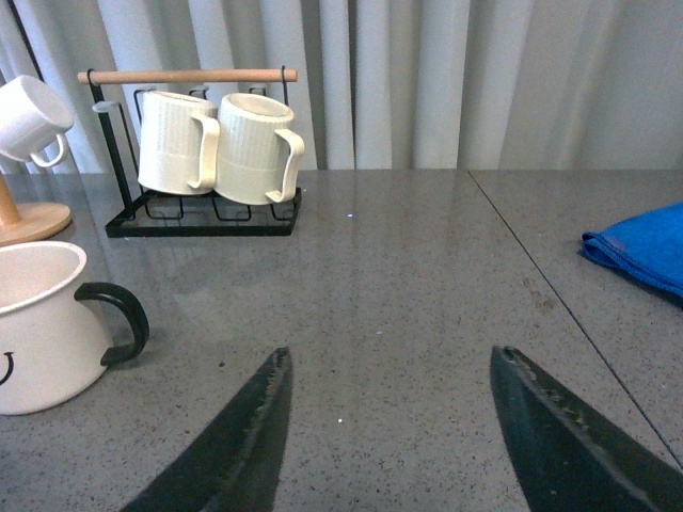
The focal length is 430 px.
[request] Pixel (431, 42) — depth? Answer in a sentence.
[reply] Pixel (431, 42) appears at a camera distance of 25.3 in.
[request] What depth would a depth sensor at the camera report for pixel (652, 244)? Answer in a sentence.
[reply] From the lens, pixel (652, 244) is about 16.8 in away.
[request] What depth does the camera see pixel (221, 177) at? Answer in a sentence.
[reply] Along the camera's viewing axis, pixel (221, 177) is 17.9 in out.
[request] How much distance lies between pixel (431, 42) and pixel (487, 368), point to point? Answer in a sentence.
[reply] A straight line from pixel (431, 42) to pixel (487, 368) would be 20.7 in long.
[request] How far away from the viewer does pixel (487, 368) sit? Answer in a sentence.
[reply] Judging by eye, pixel (487, 368) is 12.5 in from the camera.
[request] Give me the range from the camera to pixel (418, 175). Answer in a sentence.
[reply] Measured from the camera, pixel (418, 175) is 27.7 in away.
